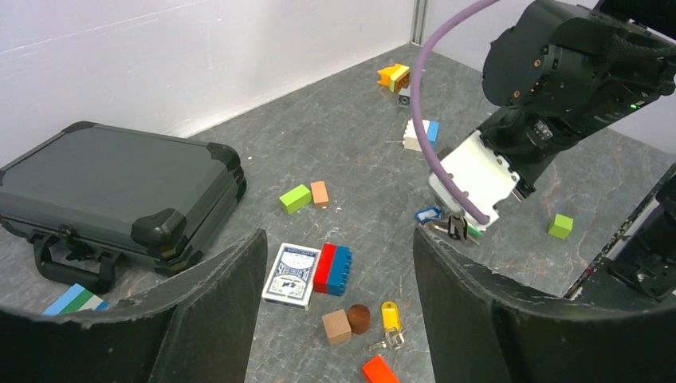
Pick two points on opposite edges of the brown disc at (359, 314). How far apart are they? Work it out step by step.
Actual size ≈ 3.7 cm
Endpoints: (359, 304), (359, 333)
Size in the image = 333 - 304 = 29 px
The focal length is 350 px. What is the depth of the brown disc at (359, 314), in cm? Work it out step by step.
Distance from the camera = focal length × actual size / size in the image = 350 × 3.7 / 29 = 44.7 cm
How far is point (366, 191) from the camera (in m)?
0.62
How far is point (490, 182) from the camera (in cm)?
29.0
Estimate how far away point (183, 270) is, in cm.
48.4
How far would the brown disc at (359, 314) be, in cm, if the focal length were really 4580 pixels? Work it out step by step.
Distance from the camera = focal length × actual size / size in the image = 4580 × 3.7 / 29 = 584.3 cm
